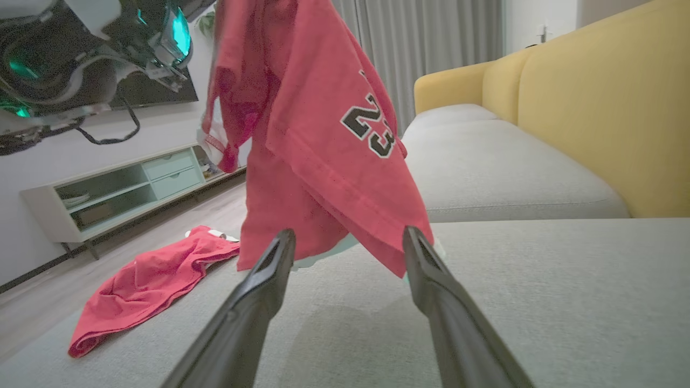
1. camera distance: the grey couch seat located at 538,301 less than the spot at pixel 635,352?
No.
2. Who's closer to the camera, the spot at pixel 470,238 or the red garment located at 318,135? Tell me briefly.
Looks like the red garment located at 318,135.
3. which one closer to camera, the spot at pixel 497,92 or the spot at pixel 569,230? Tell me briefly.
Going with the spot at pixel 569,230.
4. Where along the depth axis is the spot at pixel 597,157, counting from the camera? Tell me briefly.
I'd say 0.612 meters.
5. Depth estimate for the spot at pixel 101,220, please. Tell me briefly.
That's 1.729 meters.
6. Estimate how far from the lens the spot at pixel 125,180 is. Tell me briefly.
It's 1.893 meters away.
7. I'd like to know the distance between the red garment located at 318,135 and the grey couch seat located at 538,301. Tell me briefly.
They're about 0.238 meters apart.
